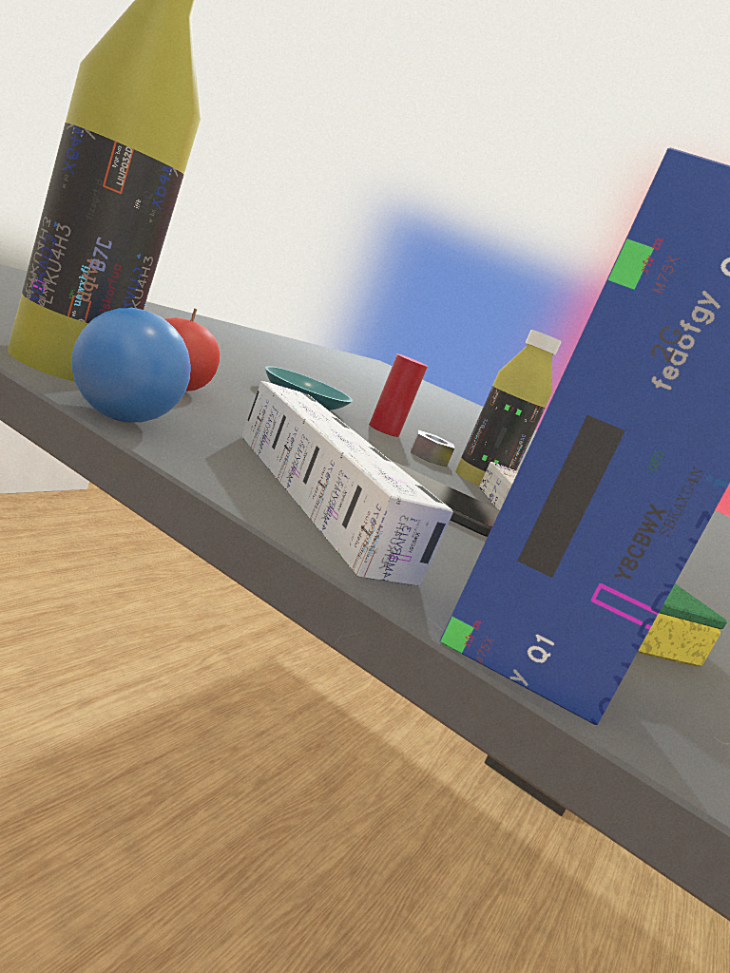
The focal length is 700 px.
What distance is the box near (616, 460) from the camera at? Use a full sentence.

In camera coordinates, the box near (616, 460) has a depth of 0.262 meters.

How far would I have to move to get from the cylinder near (397, 395) to the nut near (432, 448) in a straight line? Use a full sentence.

The segment joining the cylinder near (397, 395) and the nut near (432, 448) has a length of 0.082 meters.

Range to the cylinder near (397, 395)? Use a full sentence.

From the lens, the cylinder near (397, 395) is about 0.719 meters away.

How long would a straight line from the spot at (261, 662) to the box near (616, 460) be? Use a full sentence.

The distance of the spot at (261, 662) from the box near (616, 460) is about 1.891 meters.

Quick one: depth of the nut near (432, 448)? Use a full sentence.

Looking through the camera, the nut near (432, 448) is about 0.669 meters away.

Looking at this photo, what's the depth of the spot at (49, 839)? Use a full sentence.

Along the camera's viewing axis, the spot at (49, 839) is 1.235 meters out.

Can you tell if the spot at (386, 450) is more than 0.5 meters away from the camera?

yes

Where along the depth axis is the spot at (561, 622), counting from the camera? Use a full sentence.

The spot at (561, 622) lies at roughly 0.276 meters from the camera.

